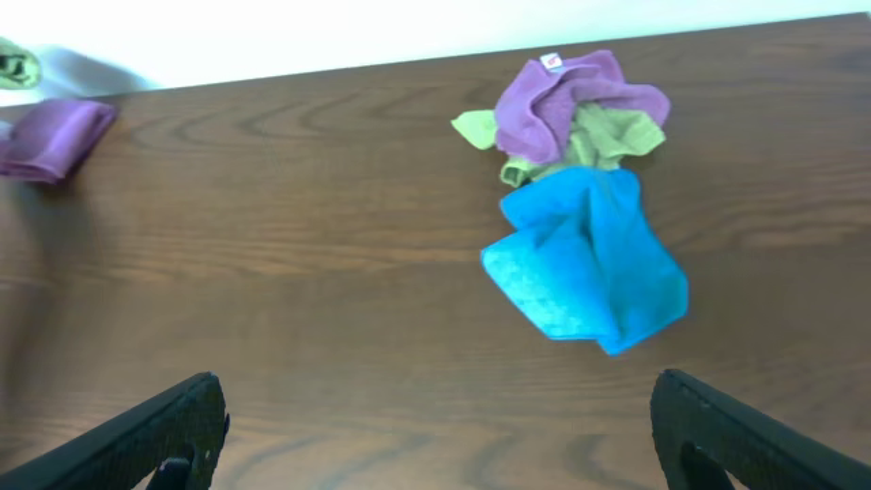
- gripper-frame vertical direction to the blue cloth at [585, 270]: down
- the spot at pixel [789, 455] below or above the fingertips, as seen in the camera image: below
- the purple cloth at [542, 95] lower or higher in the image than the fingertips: higher
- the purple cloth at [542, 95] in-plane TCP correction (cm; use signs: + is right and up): [12, 2]
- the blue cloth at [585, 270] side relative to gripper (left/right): right
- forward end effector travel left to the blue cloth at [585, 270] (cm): 30
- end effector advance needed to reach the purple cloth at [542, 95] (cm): 43
